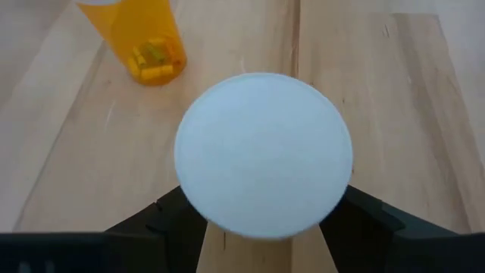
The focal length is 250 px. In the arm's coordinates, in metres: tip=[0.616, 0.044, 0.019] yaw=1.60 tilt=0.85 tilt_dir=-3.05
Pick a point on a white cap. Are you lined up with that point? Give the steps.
White cap: at (228, 221)
Where the gripper would land if lowered straight down: (263, 179)
Gap right in the image: about -0.010 m
Gap up in the image: about -0.026 m
Image right, in the arm's axes = (cos(yaw), sin(yaw)) = (cos(1.60), sin(1.60)) = (-0.029, 1.000)
Image up, in the arm's axes = (-sin(yaw), cos(yaw)) = (-1.000, -0.029)
Move = gap right * image right + gap up * image up = -0.010 * (-0.029, 1.000) + (-0.026) * (-1.000, -0.029) = (0.026, -0.009) m
New position = tip + move = (0.616, 0.044) + (0.026, -0.009) = (0.642, 0.035) m
Distance to move = sqrt(0.026^2 + (-0.009)^2) = 0.028 m
Lined up (within 0.02 m)? 0.028 >= 0.02, so no
